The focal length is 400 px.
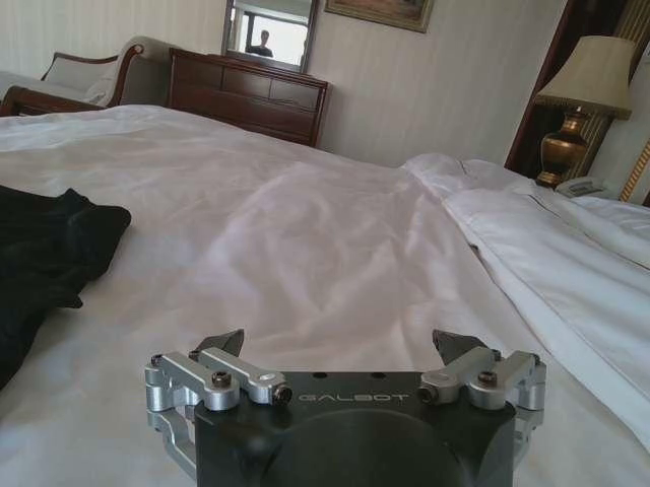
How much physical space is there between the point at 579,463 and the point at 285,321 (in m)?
0.259

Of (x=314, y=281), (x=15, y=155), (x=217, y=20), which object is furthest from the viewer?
(x=217, y=20)

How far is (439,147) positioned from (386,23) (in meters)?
1.052

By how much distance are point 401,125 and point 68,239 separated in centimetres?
318.7

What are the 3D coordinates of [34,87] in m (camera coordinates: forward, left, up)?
(2.919, 2.122, 1.176)

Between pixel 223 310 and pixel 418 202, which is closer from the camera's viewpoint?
pixel 223 310

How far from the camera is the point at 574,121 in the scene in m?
1.994

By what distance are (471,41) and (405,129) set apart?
0.805 metres

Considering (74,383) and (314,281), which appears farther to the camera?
(314,281)

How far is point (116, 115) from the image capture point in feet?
4.015

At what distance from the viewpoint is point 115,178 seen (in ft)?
2.139

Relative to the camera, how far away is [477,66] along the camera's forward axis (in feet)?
10.145

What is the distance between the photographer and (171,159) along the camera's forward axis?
83.7 centimetres

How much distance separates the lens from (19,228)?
1.408ft

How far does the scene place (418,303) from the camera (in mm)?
465

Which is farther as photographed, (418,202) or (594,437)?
(418,202)

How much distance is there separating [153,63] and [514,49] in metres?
2.701

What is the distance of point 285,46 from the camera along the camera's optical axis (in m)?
3.146

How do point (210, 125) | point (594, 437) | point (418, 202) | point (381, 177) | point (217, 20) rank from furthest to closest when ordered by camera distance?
point (217, 20), point (210, 125), point (381, 177), point (418, 202), point (594, 437)

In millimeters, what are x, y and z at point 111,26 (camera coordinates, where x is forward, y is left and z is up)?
(3254, 1729, 1816)

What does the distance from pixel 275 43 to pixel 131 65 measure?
3.649 ft

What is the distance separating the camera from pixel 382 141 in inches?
132.07

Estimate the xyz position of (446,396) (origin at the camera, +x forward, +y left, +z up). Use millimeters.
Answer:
(125, -40, -48)
